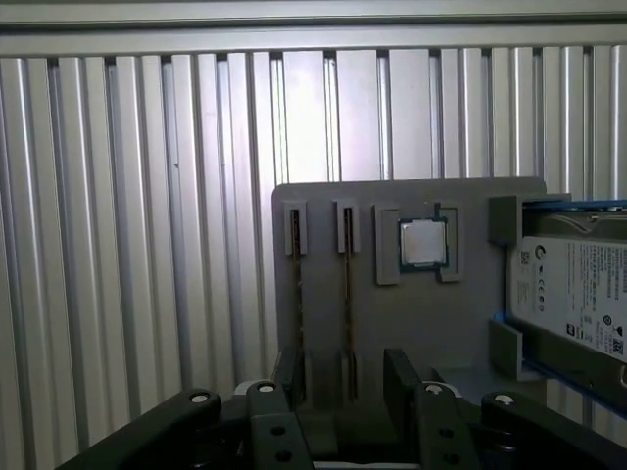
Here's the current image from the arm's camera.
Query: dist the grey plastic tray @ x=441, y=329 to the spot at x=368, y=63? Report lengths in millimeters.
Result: 206mm.
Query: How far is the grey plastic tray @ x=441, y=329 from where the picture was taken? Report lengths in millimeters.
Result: 290mm.
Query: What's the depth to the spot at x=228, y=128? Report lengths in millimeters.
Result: 283mm.
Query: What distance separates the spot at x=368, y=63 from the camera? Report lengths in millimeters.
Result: 284mm.
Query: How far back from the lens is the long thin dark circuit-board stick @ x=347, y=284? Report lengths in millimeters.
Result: 282mm.
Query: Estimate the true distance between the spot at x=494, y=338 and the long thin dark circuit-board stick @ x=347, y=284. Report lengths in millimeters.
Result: 117mm.
